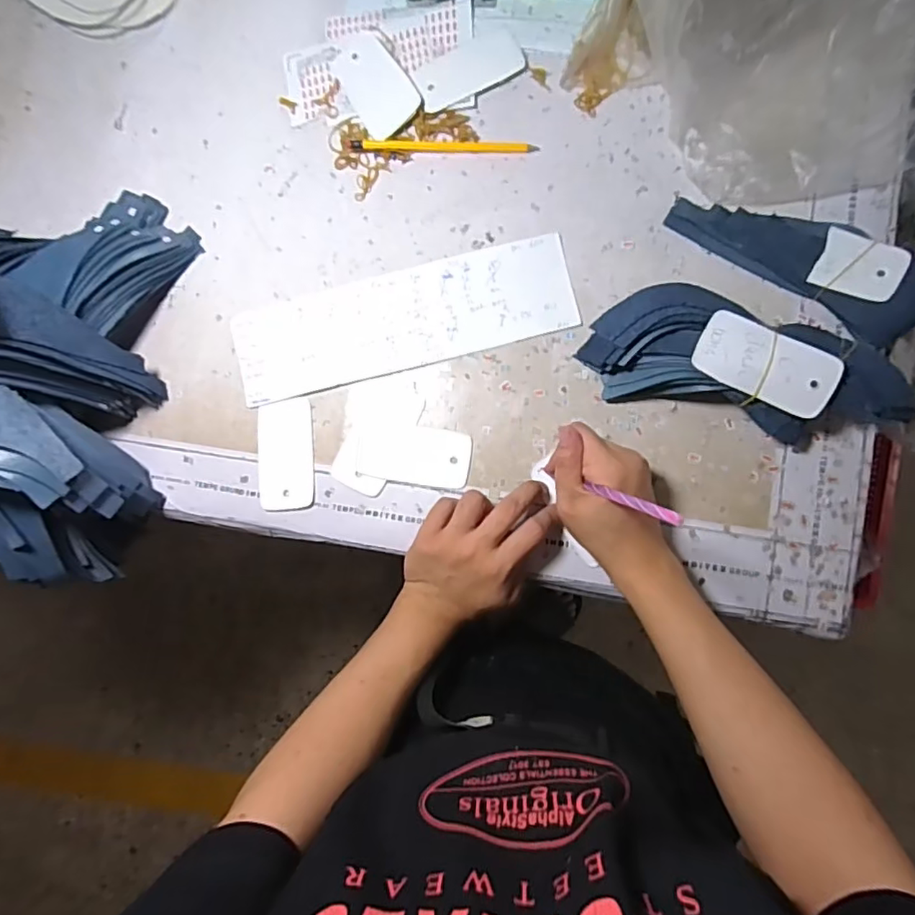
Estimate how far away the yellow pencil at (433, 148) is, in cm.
53.9
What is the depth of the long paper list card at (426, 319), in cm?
53.6
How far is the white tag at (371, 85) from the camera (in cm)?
55.5
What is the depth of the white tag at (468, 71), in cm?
53.7
